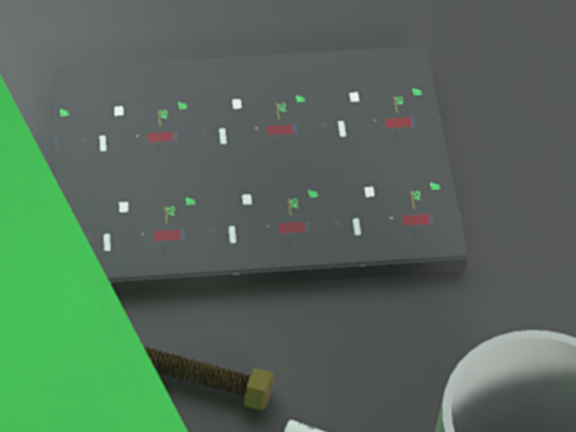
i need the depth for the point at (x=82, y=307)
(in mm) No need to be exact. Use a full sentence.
In camera coordinates, the point at (x=82, y=307) has a depth of 305 mm.
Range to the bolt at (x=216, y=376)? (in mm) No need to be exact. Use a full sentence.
Along the camera's viewing axis, the bolt at (x=216, y=376) is 638 mm out.
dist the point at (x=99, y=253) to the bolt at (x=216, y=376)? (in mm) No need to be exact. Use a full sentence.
The point at (x=99, y=253) and the bolt at (x=216, y=376) sit about 78 mm from each other.
